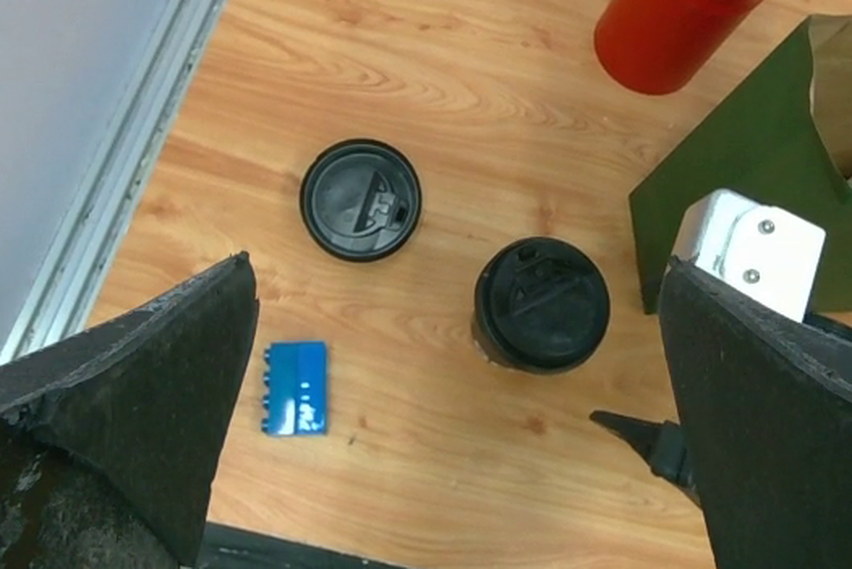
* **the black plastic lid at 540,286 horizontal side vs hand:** Right
